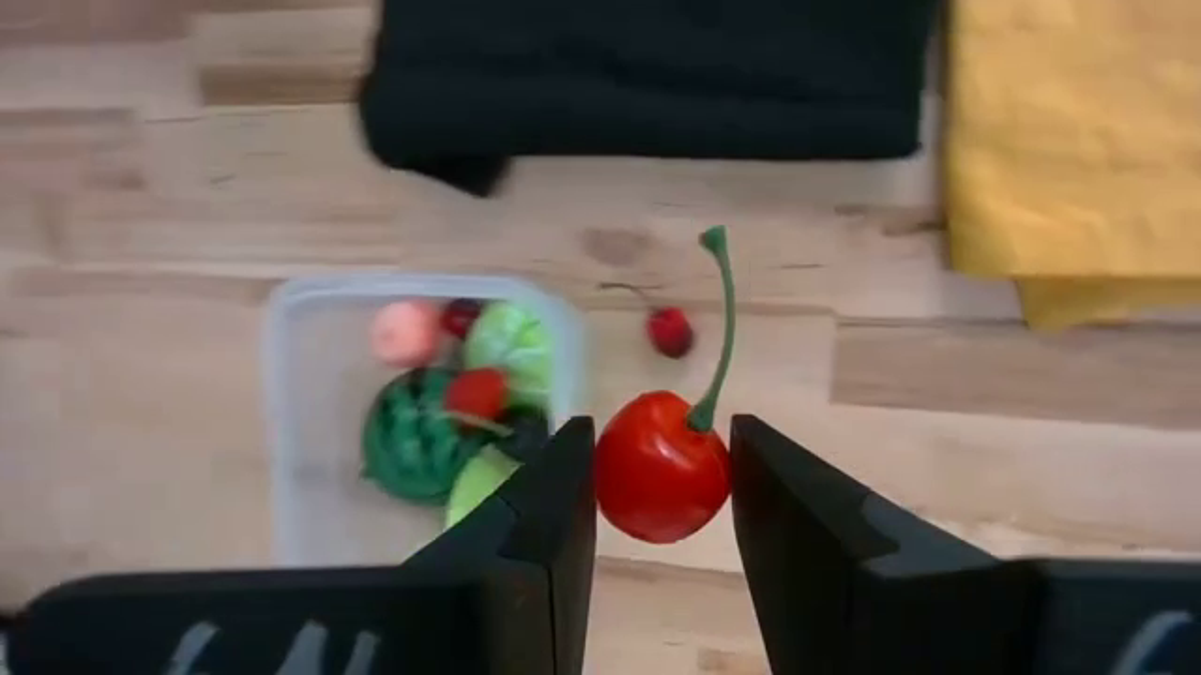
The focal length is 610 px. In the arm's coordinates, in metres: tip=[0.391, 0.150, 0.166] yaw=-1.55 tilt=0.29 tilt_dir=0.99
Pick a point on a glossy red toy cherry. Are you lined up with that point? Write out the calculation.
Glossy red toy cherry: at (661, 465)
Going straight down, the gripper lands at: (671, 441)
Offset right in the image ≈ 0.000 m
Offset up in the image ≈ 0.001 m
Image right, in the arm's axes = (cos(yaw), sin(yaw)) = (cos(-1.55), sin(-1.55)) = (0.021, -1.000)
Image up, in the arm's axes = (-sin(yaw), cos(yaw)) = (1.000, 0.021)
Move = offset right × image right + offset up × image up = 0.000 × (0.021, -1.000) + 0.001 × (1.000, 0.021) = (0.001, 0.000) m
Target = tip + move = (0.391, 0.150) + (0.001, 0.000) = (0.392, 0.150) m
Distance to move = √(0.001² + 0.000²) = 0.001 m
Lined up (within 0.02 m)? 0.001 < 0.02, so yes
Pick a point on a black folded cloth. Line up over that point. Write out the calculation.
Black folded cloth: at (648, 77)
Going straight down, the gripper lands at: (671, 441)
Offset right in the image ≈ -0.035 m
Offset up in the image ≈ 0.097 m
Image right, in the arm's axes = (cos(yaw), sin(yaw)) = (cos(-1.55), sin(-1.55)) = (0.021, -1.000)
Image up, in the arm's axes = (-sin(yaw), cos(yaw)) = (1.000, 0.021)
Move = offset right × image right + offset up × image up = -0.035 × (0.021, -1.000) + 0.097 × (1.000, 0.021) = (0.096, 0.037) m
Target = tip + move = (0.391, 0.150) + (0.096, 0.037) = (0.487, 0.187) m
Distance to move = √(0.096² + 0.037²) = 0.103 m
Lined up before the move (within 0.02 m)? 0.103 ≥ 0.02, so no
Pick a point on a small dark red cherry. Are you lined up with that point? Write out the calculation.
Small dark red cherry: at (670, 332)
Going straight down, the gripper lands at: (671, 441)
Offset right in the image ≈ -0.023 m
Offset up in the image ≈ -0.011 m (measured in the arm's xy plane; from this camera angle, the point appears above the landing spot)
Image right, in the arm's axes = (cos(yaw), sin(yaw)) = (cos(-1.55), sin(-1.55)) = (0.021, -1.000)
Image up, in the arm's axes = (-sin(yaw), cos(yaw)) = (1.000, 0.021)
Move = offset right × image right + offset up × image up = -0.023 × (0.021, -1.000) + (-0.011) × (1.000, 0.021) = (-0.011, 0.023) m
Target = tip + move = (0.391, 0.150) + (-0.011, 0.023) = (0.380, 0.173) m
Distance to move = √((-0.011)² + 0.023²) = 0.025 m
Lined up (within 0.02 m)? 0.025 ≥ 0.02, so no
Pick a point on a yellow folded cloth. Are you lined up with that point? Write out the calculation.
Yellow folded cloth: at (1079, 139)
Going straight down, the gripper lands at: (671, 441)
Offset right in the image ≈ 0.130 m
Offset up in the image ≈ 0.068 m
Image right, in the arm's axes = (cos(yaw), sin(yaw)) = (cos(-1.55), sin(-1.55)) = (0.021, -1.000)
Image up, in the arm's axes = (-sin(yaw), cos(yaw)) = (1.000, 0.021)
Move = offset right × image right + offset up × image up = 0.130 × (0.021, -1.000) + 0.068 × (1.000, 0.021) = (0.071, -0.129) m
Target = tip + move = (0.391, 0.150) + (0.071, -0.129) = (0.462, 0.021) m
Distance to move = √(0.071² + (-0.129)²) = 0.147 m
Lined up (within 0.02 m)? 0.147 ≥ 0.02, so no
